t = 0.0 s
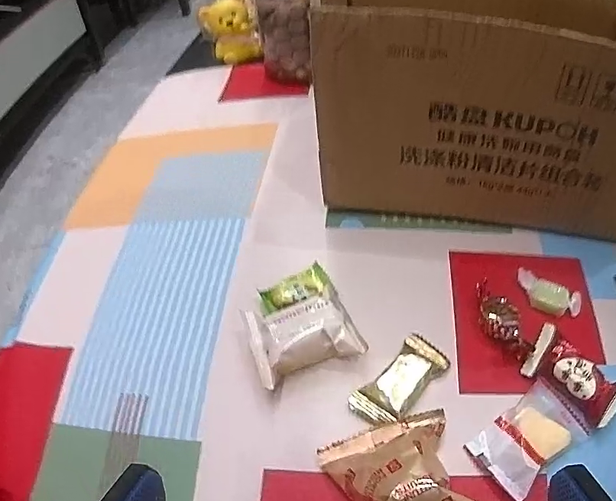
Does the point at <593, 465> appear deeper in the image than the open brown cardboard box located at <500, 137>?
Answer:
Nope
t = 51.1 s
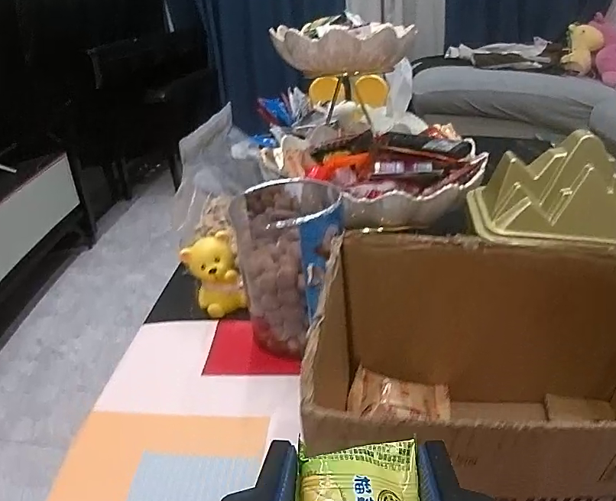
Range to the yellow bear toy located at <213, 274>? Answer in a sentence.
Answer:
The yellow bear toy located at <213, 274> sits 0.484 m from the camera.
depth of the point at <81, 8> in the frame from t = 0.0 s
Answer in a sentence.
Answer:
The depth of the point at <81, 8> in the frame from t = 0.0 s is 1.447 m.
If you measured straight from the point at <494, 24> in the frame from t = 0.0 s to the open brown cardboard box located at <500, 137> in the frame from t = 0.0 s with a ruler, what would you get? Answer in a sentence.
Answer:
A straight line from the point at <494, 24> in the frame from t = 0.0 s to the open brown cardboard box located at <500, 137> in the frame from t = 0.0 s would be 0.073 m long.
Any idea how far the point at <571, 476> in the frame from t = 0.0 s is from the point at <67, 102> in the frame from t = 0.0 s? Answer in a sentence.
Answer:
The point at <571, 476> in the frame from t = 0.0 s and the point at <67, 102> in the frame from t = 0.0 s sit about 1.819 m from each other.
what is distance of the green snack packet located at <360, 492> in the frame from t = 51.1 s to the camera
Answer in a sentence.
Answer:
From where the picture was taken, the green snack packet located at <360, 492> in the frame from t = 51.1 s is about 0.098 m away.
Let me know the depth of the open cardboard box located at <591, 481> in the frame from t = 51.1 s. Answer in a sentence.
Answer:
Looking through the camera, the open cardboard box located at <591, 481> in the frame from t = 51.1 s is about 0.168 m away.
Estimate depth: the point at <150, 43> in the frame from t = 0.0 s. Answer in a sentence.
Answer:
The range from the camera to the point at <150, 43> in the frame from t = 0.0 s is 1.761 m.
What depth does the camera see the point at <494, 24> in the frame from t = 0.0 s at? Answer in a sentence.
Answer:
The scene depth at the point at <494, 24> in the frame from t = 0.0 s is 0.209 m.
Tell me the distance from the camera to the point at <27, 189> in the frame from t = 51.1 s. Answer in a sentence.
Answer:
Measured from the camera, the point at <27, 189> in the frame from t = 51.1 s is 1.316 m away.
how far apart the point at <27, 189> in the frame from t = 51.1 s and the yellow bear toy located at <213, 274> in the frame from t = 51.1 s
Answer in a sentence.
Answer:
The direct distance between the point at <27, 189> in the frame from t = 51.1 s and the yellow bear toy located at <213, 274> in the frame from t = 51.1 s works out to 1.182 m.
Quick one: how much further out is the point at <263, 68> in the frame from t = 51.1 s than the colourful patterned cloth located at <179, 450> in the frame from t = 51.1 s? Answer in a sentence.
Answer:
The extra depth of the point at <263, 68> in the frame from t = 51.1 s over the colourful patterned cloth located at <179, 450> in the frame from t = 51.1 s is 2.175 m.
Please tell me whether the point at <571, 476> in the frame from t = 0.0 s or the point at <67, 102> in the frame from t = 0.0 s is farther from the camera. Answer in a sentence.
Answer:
When the point at <571, 476> in the frame from t = 0.0 s and the point at <67, 102> in the frame from t = 0.0 s are compared by camera distance, the farther is the point at <67, 102> in the frame from t = 0.0 s.
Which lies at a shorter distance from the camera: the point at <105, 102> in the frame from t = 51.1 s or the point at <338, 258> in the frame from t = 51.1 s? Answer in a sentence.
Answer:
Between the point at <105, 102> in the frame from t = 51.1 s and the point at <338, 258> in the frame from t = 51.1 s, the one closer to the camera is the point at <338, 258> in the frame from t = 51.1 s.
